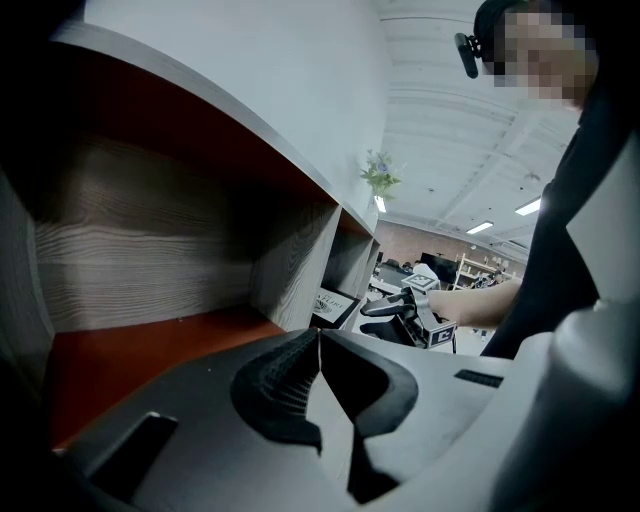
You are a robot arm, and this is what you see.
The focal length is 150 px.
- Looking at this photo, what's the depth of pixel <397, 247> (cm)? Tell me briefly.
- Looks like 468.0 cm.
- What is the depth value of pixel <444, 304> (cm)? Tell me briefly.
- 23.4 cm or so.
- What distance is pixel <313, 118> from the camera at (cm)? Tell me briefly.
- Close to 24.7 cm.
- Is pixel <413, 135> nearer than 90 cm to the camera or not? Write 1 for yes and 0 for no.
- 0
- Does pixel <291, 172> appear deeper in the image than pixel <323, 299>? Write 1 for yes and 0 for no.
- 0
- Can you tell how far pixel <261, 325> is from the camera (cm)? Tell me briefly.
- 21.3 cm or so.
